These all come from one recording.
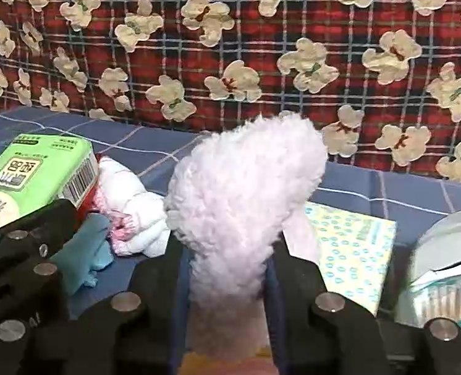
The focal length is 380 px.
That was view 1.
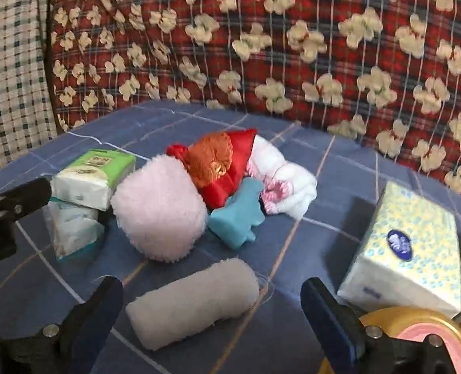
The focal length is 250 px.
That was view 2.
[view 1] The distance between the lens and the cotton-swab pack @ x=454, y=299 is 19.6 centimeters.
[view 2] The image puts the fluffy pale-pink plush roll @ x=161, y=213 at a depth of 16.6 centimeters.
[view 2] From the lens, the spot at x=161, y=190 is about 16.9 centimeters away.
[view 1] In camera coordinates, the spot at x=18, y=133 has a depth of 50.3 centimeters.
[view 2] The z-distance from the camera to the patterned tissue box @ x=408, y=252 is 13.1 centimeters.
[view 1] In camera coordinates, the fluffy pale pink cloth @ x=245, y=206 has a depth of 9.9 centimeters.
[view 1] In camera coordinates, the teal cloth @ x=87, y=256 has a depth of 24.9 centimeters.
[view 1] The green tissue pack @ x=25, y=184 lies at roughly 15.0 centimeters from the camera.
